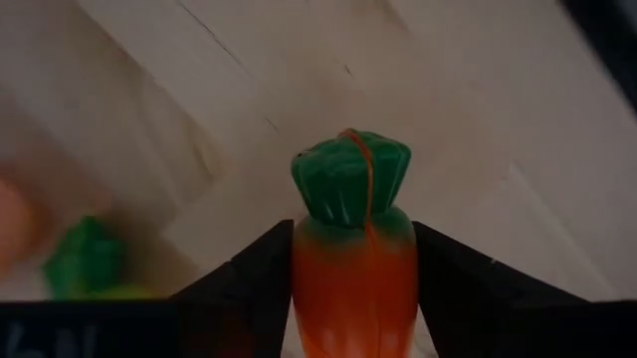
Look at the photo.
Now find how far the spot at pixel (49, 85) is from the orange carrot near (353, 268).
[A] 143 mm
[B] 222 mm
A

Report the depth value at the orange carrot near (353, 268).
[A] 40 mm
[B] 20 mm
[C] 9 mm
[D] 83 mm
D

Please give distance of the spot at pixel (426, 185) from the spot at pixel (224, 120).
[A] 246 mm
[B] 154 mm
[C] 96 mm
C

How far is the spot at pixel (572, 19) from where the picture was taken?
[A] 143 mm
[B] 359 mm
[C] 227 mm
A

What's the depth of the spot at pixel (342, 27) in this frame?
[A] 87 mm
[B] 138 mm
B

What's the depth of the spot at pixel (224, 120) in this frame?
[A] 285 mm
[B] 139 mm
B

